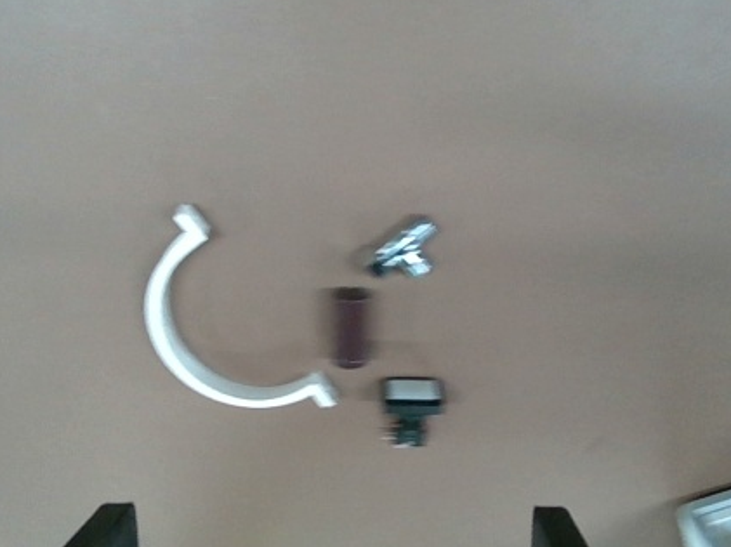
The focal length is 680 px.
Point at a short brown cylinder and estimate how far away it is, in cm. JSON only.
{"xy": [349, 299], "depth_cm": 53.7}
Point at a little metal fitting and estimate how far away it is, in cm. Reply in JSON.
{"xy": [400, 252], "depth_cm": 52.3}
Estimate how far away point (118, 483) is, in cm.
61.3
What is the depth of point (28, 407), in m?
0.583
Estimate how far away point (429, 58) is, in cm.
48.7
